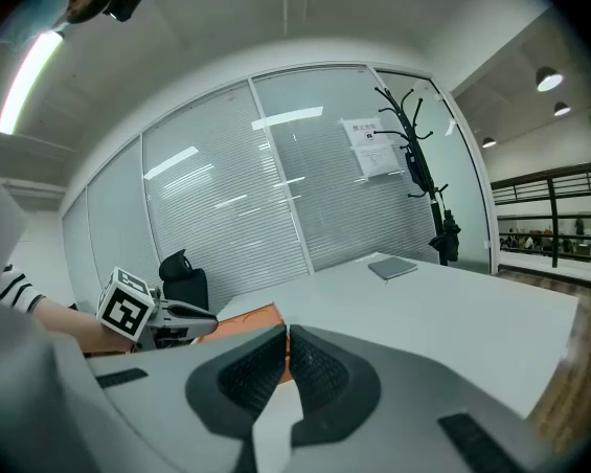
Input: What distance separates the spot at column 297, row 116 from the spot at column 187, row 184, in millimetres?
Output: 957
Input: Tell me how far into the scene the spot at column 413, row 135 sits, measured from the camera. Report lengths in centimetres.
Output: 74.5
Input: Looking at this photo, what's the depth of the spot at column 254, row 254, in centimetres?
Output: 101.2
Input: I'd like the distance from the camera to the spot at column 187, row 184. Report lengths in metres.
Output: 1.000
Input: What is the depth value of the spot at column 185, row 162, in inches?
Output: 39.4
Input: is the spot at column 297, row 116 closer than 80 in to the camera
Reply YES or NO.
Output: YES.
